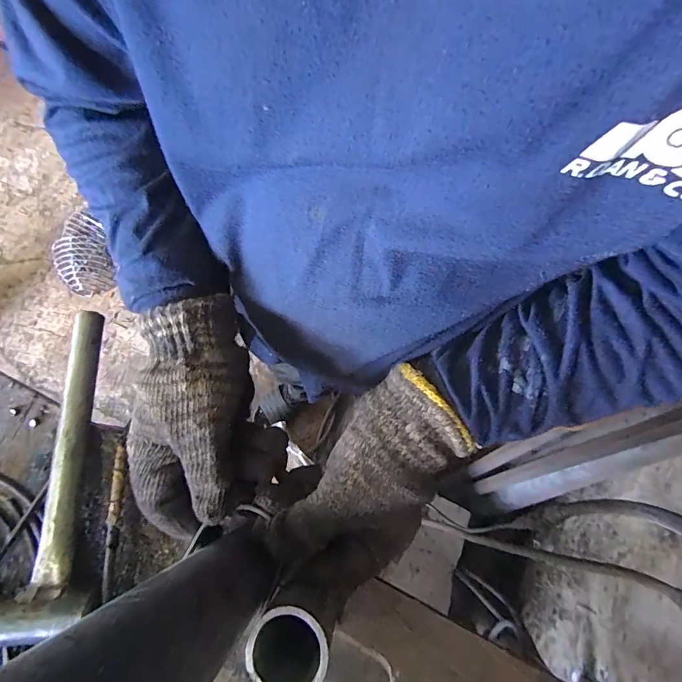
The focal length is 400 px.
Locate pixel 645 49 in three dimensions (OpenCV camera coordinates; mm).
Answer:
(89, -85, 118)

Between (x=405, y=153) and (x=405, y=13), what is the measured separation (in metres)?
0.05

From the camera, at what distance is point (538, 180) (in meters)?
0.16

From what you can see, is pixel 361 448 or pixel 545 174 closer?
pixel 545 174

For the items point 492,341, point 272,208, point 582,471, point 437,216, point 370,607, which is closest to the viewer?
point 437,216

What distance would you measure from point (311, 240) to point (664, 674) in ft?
2.45

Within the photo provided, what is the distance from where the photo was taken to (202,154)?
21.8 cm

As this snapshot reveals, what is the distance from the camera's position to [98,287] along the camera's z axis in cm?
133.7

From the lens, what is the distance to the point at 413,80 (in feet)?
0.51

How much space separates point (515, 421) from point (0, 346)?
1.62 m

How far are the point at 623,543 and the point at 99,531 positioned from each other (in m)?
0.82

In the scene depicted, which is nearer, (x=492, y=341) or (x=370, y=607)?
(x=492, y=341)

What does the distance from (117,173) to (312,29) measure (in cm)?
18.8

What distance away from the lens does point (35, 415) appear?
1.106 feet

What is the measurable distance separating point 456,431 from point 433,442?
0.050ft

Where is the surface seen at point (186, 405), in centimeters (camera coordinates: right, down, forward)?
(-9.8, 4.0, 25.1)

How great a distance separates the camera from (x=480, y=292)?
0.796 ft

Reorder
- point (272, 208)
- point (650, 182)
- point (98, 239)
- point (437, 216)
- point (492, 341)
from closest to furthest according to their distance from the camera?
point (650, 182) → point (437, 216) → point (272, 208) → point (492, 341) → point (98, 239)

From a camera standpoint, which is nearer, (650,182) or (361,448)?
(650,182)

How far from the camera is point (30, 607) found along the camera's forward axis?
26.8cm

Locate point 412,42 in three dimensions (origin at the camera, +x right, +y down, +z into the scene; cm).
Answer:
(2.6, -11.1, 14.6)

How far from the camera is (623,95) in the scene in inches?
5.01

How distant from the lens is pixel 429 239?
21.4 centimetres
